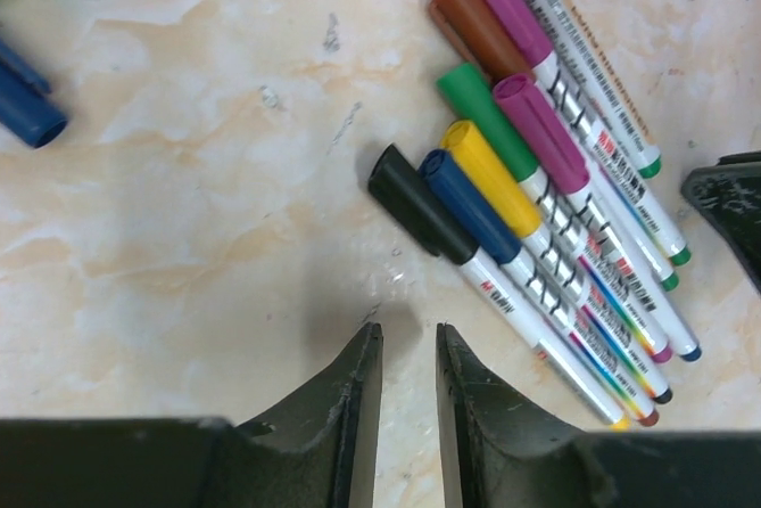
How big is the pen cap located at [400, 193] along its longest side? Report lengths in centimeters. A rough figure will do.

4 centimetres

depth of the pen cap located at [400, 193]
Report lengths in centimeters. A rough figure will do.

14 centimetres

How far back from the lens is the dark green cap located at [464, 88]? Report lengths in centimeters. A rough figure will do.

14 centimetres

check: width of the pen cap located at [400, 193] < 3 centimetres? Yes or no?

Yes

